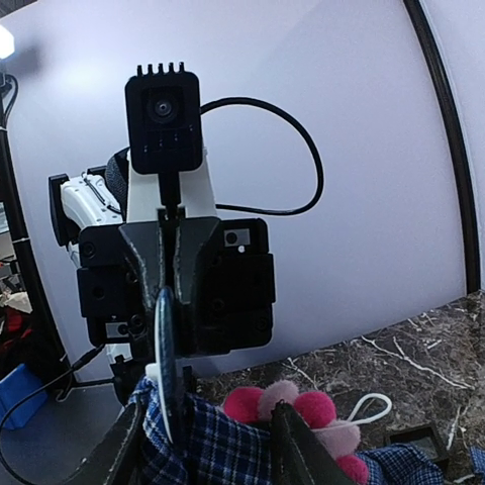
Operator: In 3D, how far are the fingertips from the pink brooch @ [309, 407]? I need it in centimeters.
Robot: From the fingertips, the distance to the pink brooch @ [309, 407] comes to 3.8 centimeters.
